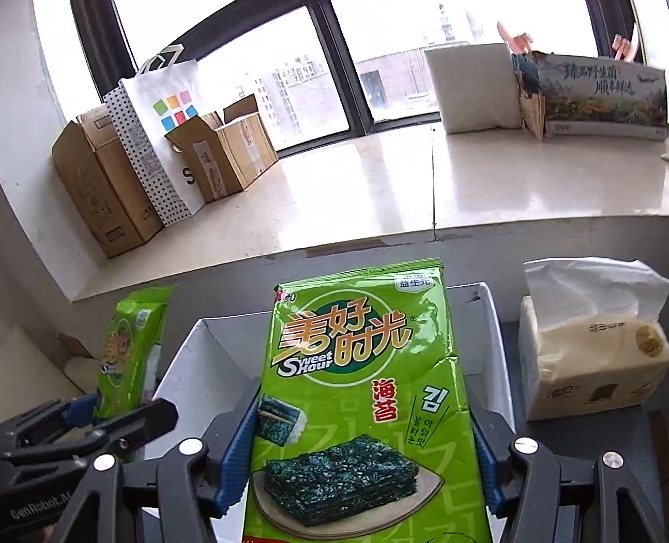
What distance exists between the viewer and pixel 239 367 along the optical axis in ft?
1.181

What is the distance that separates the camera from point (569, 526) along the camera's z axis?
132mm

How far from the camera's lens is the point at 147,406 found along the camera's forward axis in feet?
0.419

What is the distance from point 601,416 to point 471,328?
16.3 cm

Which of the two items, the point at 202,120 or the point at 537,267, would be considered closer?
the point at 537,267

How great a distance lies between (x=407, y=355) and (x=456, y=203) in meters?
0.270

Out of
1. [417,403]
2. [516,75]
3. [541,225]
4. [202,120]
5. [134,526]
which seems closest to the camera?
[134,526]

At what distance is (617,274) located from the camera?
6.45 inches

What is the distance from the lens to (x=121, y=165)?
2.039 ft

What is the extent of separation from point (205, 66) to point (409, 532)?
1064 millimetres

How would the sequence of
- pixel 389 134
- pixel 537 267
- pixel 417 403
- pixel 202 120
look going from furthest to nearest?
pixel 389 134 > pixel 202 120 > pixel 537 267 > pixel 417 403

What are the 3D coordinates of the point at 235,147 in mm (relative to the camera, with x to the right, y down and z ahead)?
(-232, -292, 680)

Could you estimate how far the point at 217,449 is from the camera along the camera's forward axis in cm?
7.1

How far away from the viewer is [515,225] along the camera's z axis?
26.4 cm

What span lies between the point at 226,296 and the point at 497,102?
1.913 ft

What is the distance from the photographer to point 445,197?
1.127 feet

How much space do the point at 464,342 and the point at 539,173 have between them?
9.75 inches

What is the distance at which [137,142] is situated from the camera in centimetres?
60.5

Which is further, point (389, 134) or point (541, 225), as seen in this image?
point (389, 134)

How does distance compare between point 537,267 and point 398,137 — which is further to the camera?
point 398,137

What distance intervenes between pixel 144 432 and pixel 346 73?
82.1 cm

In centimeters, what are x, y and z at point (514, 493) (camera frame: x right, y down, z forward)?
(4.3, 5.2, 5.3)

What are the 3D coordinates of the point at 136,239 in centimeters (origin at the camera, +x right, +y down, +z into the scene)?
(-50.6, -9.3, 70.0)
